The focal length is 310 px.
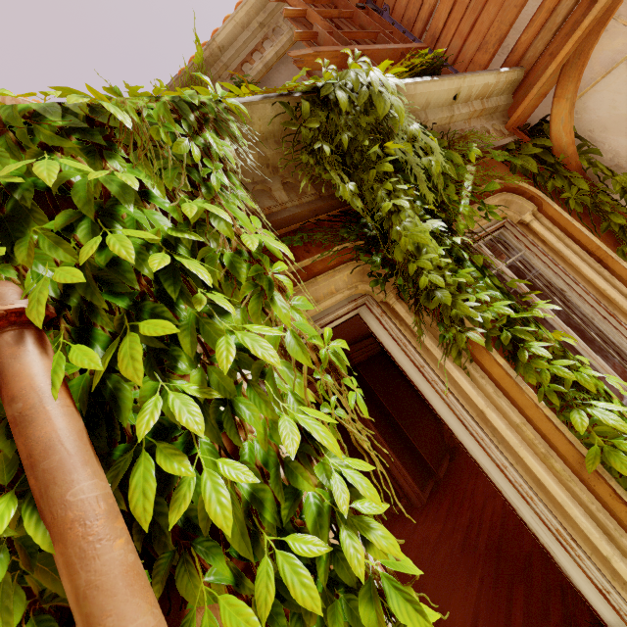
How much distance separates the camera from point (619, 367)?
6457mm

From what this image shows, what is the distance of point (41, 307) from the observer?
1.00 meters

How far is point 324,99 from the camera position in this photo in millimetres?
2156

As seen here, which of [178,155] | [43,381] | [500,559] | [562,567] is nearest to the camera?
[43,381]

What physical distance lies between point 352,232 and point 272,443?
5.75 feet

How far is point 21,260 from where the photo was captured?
3.77ft

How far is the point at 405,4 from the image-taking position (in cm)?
424

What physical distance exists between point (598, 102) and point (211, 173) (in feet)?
15.4

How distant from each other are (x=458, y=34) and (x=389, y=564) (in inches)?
213

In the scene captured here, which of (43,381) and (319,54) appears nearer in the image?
(43,381)

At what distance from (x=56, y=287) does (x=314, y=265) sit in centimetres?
146

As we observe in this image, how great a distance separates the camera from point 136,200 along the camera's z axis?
139 cm

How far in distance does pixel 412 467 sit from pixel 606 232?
6.14 meters

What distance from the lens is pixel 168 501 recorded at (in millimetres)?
1042

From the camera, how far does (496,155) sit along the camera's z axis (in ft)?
10.8

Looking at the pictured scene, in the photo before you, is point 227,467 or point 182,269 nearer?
point 227,467

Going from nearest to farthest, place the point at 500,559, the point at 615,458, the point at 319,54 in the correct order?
the point at 615,458, the point at 319,54, the point at 500,559

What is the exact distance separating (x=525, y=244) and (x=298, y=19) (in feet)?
13.2

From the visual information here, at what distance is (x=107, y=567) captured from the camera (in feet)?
2.58

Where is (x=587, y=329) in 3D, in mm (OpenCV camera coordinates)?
(2721, 161, 3115)

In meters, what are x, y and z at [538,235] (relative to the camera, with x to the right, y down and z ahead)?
(2.52, -0.87, 3.51)

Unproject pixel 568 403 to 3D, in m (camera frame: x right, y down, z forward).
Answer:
(1.66, 0.58, 2.04)

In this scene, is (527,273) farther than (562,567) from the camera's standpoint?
Yes
